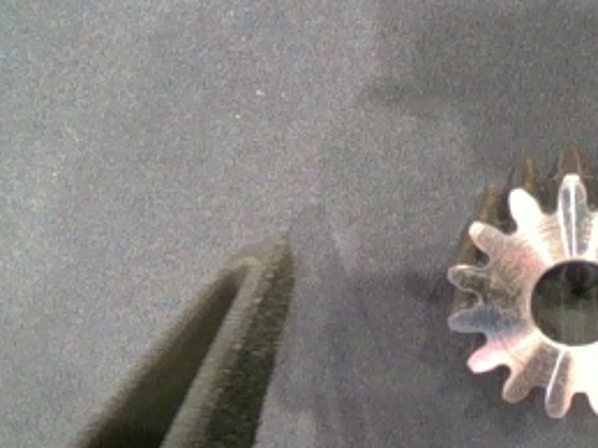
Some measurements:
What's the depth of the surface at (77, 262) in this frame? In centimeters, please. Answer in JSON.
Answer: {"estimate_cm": 17.0}
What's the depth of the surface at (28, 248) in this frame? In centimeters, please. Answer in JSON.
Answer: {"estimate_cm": 17.2}
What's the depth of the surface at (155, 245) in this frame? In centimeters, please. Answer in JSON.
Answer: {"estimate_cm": 16.3}
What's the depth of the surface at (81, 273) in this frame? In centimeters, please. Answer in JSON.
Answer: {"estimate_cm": 17.0}
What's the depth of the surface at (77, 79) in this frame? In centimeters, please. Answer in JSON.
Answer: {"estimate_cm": 15.7}
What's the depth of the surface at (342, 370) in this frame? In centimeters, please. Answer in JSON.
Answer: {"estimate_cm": 15.9}
